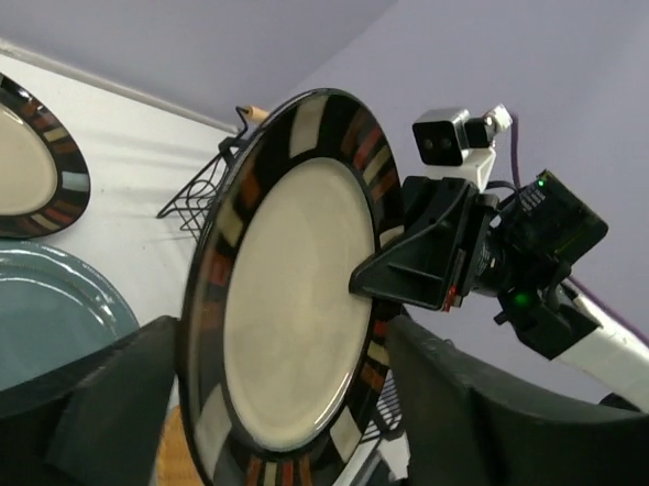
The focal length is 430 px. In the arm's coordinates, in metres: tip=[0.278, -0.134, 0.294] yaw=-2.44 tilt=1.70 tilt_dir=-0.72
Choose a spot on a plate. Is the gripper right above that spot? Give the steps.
Plate: at (297, 298)
Spot straight below the gripper: (209, 365)
Gap right in the picture: about 0.046 m
Gap up in the picture: about 0.072 m
Picture right, in the arm's axes = (cos(yaw), sin(yaw)) = (cos(-2.44), sin(-2.44)) = (-0.764, -0.645)
Picture up, in the arm's axes = (-sin(yaw), cos(yaw)) = (0.645, -0.764)
Move = gap right * picture right + gap up * picture up = 0.046 * (-0.764, -0.645) + 0.072 * (0.645, -0.764) = (0.011, -0.085) m
New position = tip + move = (0.278, -0.134) + (0.011, -0.085) = (0.289, -0.219) m
Distance to move = sqrt(0.011^2 + (-0.085)^2) = 0.086 m
Lined up (within 0.02 m)? 0.086 >= 0.02, so no
